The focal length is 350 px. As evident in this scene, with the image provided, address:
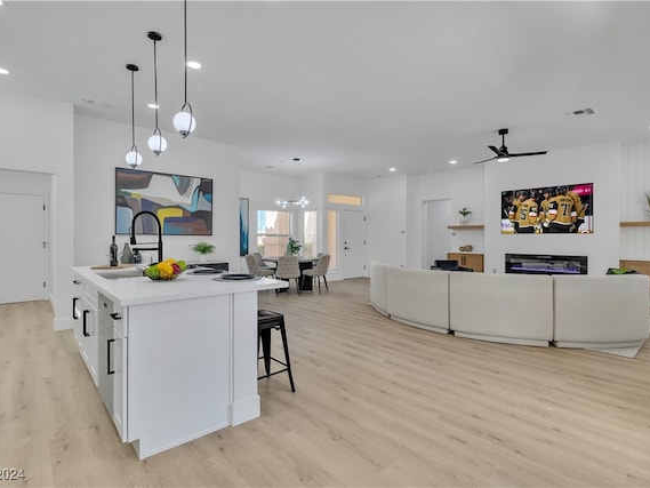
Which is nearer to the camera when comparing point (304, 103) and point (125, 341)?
point (125, 341)

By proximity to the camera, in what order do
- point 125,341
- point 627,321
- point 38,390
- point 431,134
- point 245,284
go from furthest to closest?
point 431,134 → point 627,321 → point 38,390 → point 245,284 → point 125,341

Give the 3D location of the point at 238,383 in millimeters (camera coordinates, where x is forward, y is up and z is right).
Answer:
(2362, -930, -578)

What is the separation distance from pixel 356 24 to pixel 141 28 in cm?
181

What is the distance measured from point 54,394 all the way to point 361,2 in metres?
3.82

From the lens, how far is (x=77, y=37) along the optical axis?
312cm

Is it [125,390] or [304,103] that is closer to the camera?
[125,390]

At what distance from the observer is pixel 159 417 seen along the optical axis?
6.73 ft

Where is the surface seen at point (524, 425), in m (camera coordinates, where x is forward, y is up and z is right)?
(2.35, -1.20, 1.33)

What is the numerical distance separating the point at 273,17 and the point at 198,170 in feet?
12.7

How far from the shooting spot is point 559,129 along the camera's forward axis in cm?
567

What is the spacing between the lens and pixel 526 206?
24.6ft

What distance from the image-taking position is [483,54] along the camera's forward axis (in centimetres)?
336

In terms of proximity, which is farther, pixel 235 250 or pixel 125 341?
pixel 235 250

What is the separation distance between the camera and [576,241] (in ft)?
22.6

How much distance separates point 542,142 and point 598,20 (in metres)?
4.00

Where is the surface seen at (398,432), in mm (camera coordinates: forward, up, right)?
(2263, -1205, 468)

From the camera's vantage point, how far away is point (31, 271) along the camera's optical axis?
6545mm

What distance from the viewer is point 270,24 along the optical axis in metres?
2.91

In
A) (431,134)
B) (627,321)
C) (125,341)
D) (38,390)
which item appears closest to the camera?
(125,341)

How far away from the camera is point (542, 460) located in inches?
78.2

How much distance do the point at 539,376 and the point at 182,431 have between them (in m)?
2.97

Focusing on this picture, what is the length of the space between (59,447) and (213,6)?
3141mm
